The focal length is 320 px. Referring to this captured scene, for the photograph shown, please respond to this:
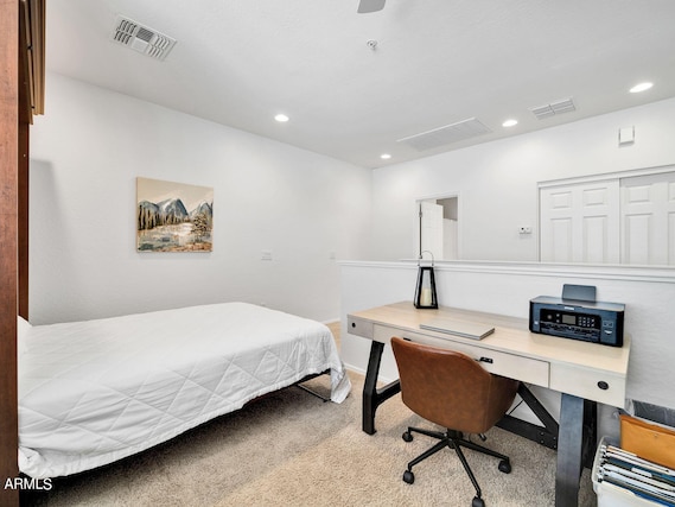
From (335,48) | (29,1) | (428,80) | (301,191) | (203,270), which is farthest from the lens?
(301,191)

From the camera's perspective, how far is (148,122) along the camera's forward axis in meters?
3.29

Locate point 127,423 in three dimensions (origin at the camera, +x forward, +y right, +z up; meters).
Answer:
(1.52, -0.98, -0.80)

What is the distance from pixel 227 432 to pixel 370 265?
1.65 m

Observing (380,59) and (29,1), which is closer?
(29,1)

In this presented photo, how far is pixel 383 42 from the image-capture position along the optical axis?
2.26 meters

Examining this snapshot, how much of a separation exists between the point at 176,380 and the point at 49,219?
85.8 inches

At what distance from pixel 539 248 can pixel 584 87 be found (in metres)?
1.80

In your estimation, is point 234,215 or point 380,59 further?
point 234,215

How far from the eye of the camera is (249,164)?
13.5 feet

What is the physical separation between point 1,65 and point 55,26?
1550mm

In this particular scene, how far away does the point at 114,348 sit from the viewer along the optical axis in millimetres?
1853

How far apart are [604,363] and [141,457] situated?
2.31m

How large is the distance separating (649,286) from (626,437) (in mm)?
746

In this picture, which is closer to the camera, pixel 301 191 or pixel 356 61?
pixel 356 61

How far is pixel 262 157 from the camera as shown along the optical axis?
423 centimetres

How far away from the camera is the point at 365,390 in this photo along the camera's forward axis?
2.01 m

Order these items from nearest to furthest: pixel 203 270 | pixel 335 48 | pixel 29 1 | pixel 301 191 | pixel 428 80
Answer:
pixel 29 1, pixel 335 48, pixel 428 80, pixel 203 270, pixel 301 191

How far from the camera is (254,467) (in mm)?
1714

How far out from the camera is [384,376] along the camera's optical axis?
2819 millimetres

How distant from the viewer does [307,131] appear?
157 inches

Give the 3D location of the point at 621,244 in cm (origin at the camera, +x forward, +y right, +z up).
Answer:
(332, 304, 10)

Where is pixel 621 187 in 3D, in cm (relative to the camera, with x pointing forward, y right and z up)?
(335, 306, 72)
